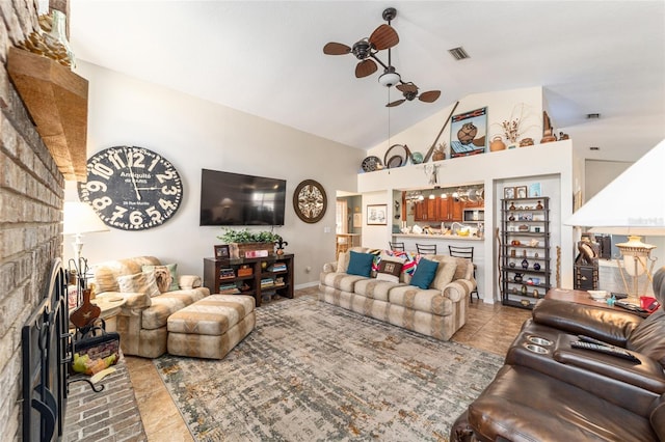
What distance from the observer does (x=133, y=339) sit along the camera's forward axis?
2.62 meters

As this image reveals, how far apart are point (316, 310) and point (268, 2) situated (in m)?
3.70

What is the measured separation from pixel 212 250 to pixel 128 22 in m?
2.86

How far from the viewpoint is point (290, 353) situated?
2764 mm

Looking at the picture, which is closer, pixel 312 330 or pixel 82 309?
pixel 82 309

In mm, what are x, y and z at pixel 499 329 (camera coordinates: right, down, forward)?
(2083, 1356, 3471)

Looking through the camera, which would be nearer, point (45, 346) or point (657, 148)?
point (657, 148)

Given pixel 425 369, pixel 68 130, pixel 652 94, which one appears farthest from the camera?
pixel 652 94

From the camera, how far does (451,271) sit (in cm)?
348

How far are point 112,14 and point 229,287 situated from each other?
334 cm

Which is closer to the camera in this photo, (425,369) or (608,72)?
(425,369)

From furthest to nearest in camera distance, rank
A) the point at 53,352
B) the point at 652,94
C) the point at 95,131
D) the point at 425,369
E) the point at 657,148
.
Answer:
the point at 652,94 > the point at 95,131 > the point at 425,369 > the point at 53,352 > the point at 657,148

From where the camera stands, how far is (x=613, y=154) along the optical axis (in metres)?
6.57

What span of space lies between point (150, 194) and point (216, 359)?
235 centimetres

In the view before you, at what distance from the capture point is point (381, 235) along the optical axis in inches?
272

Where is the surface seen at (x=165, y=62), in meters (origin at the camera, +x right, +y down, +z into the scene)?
(-2.00, -1.90, 3.33)

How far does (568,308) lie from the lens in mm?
2150

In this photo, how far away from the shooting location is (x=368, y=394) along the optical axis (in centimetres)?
212

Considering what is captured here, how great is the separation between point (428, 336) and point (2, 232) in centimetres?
341

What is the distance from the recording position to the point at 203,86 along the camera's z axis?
12.6 ft

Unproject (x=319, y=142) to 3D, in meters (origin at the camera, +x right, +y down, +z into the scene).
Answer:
(-0.27, -1.63, 5.77)

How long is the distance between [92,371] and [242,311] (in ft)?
4.28

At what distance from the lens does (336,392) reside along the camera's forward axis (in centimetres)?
215
